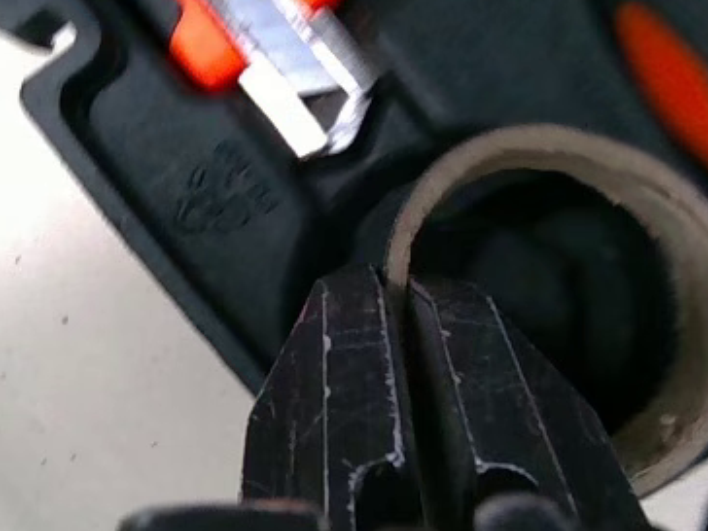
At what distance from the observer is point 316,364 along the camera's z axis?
8.5 cm

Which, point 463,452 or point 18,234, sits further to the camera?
point 18,234

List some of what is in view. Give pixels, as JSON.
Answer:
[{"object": "ring", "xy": [582, 288]}]

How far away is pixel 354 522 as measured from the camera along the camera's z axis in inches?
2.41

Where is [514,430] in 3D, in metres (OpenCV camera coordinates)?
(0.014, 0.015, 0.069)

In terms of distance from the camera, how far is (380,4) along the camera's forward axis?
13.0 cm

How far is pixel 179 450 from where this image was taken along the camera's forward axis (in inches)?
5.62

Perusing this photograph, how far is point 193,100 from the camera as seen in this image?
12.3 centimetres

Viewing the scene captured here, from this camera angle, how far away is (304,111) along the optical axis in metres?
0.122

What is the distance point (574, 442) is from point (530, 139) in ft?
0.195

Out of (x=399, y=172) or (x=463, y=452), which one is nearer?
(x=463, y=452)

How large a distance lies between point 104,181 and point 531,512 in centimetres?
8.4

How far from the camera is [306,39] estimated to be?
0.403 ft

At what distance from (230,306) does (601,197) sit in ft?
0.197

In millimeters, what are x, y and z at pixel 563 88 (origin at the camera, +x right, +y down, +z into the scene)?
(33, -28, 122)

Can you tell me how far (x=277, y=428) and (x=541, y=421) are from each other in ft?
0.080

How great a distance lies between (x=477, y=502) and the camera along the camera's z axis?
0.063 meters

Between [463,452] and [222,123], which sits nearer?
[463,452]
